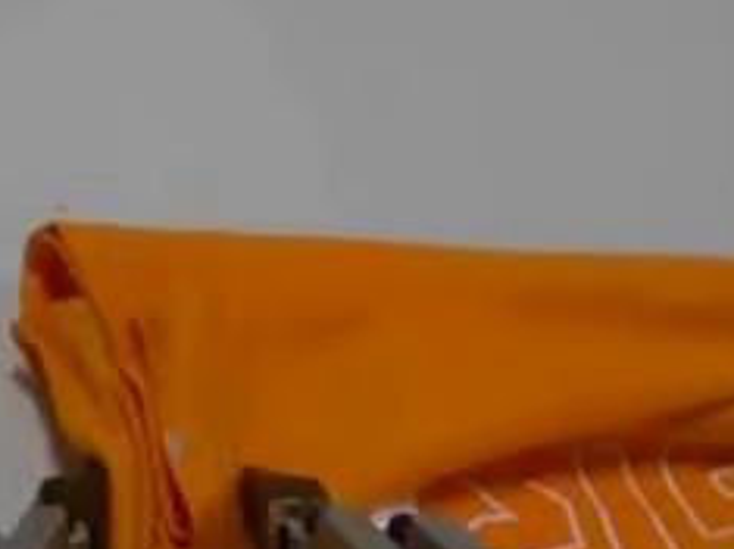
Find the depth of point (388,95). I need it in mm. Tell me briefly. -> Somewhere near 385mm.
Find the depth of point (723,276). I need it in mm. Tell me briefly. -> Somewhere near 325mm.
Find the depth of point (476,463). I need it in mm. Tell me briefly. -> Somewhere near 275mm.
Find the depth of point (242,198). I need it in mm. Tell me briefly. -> Somewhere near 315mm.
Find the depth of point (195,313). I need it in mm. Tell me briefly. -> Somewhere near 257mm.
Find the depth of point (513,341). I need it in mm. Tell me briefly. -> Somewhere near 287mm.
